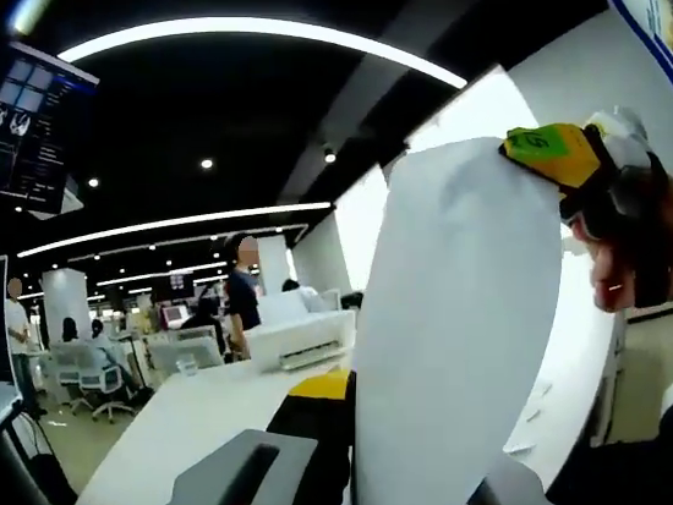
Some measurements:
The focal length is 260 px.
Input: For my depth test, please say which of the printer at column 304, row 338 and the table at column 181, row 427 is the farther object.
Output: The printer.
